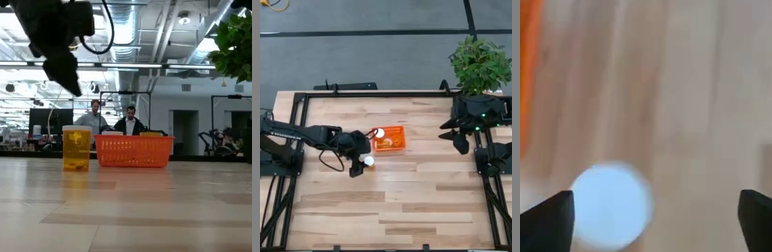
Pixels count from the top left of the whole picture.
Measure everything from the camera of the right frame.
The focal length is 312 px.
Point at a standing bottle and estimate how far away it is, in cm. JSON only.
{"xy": [609, 205], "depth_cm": 16.4}
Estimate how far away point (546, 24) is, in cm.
25.1
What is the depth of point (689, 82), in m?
0.257
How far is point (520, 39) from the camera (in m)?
0.236
